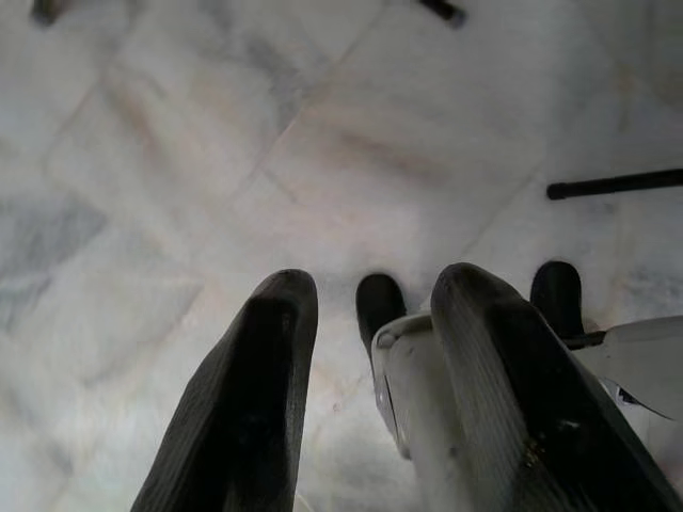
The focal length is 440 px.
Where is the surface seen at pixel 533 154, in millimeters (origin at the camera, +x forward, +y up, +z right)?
(648, 151, 280)

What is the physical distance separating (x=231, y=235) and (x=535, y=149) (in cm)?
47.7

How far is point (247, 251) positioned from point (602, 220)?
53.9 centimetres

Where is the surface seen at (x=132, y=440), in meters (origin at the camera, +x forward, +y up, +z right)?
(0.676, -0.291, -0.336)

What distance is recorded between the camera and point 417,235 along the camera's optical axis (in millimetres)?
655

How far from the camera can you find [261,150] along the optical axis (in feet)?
2.163

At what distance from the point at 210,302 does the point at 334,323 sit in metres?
0.194

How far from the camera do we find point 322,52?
652 mm

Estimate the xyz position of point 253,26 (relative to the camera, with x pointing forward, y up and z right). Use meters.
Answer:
(0.655, 0.348, -0.142)

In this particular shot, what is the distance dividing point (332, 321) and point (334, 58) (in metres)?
0.399

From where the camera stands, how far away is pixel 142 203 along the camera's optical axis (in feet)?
2.192

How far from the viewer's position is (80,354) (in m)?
0.677

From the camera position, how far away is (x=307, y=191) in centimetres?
65.8

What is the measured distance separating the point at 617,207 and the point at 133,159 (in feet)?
2.429

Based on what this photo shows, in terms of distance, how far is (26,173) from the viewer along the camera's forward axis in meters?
0.674

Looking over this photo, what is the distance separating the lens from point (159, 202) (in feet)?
2.189

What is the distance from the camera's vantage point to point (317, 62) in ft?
2.141

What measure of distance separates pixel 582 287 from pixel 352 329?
1.155 feet
